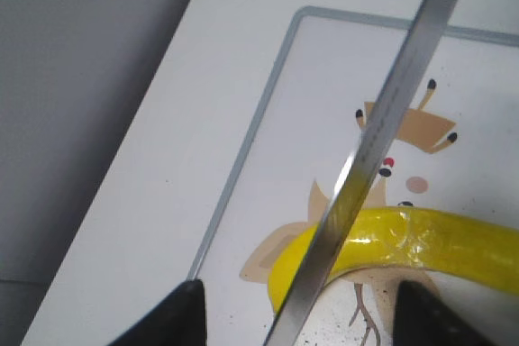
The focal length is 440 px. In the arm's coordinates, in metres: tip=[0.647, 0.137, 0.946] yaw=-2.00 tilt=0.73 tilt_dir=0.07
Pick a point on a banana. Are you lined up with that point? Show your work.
Banana: pixel (459, 247)
Where the gripper would land if it went straight down: (402, 321)
Error right in the image: about 0.037 m
Error up in the image: about 0.039 m
Image right, in the arm's axes = (cos(yaw), sin(yaw)) = (cos(-2.00), sin(-2.00)) = (-0.416, -0.909)
Image up, in the arm's axes = (-sin(yaw), cos(yaw)) = (0.909, -0.416)
Move = error right * image right + error up * image up = 0.037 * (-0.416, -0.909) + 0.039 * (0.909, -0.416) = (0.020, -0.050) m
Goal = tip + move = (0.647, 0.137) + (0.020, -0.050) = (0.667, 0.087) m
Length of the move = sqrt(0.020^2 + (-0.050)^2) = 0.054 m
Lined up (within 0.02 m)? 0.054 >= 0.02, so no
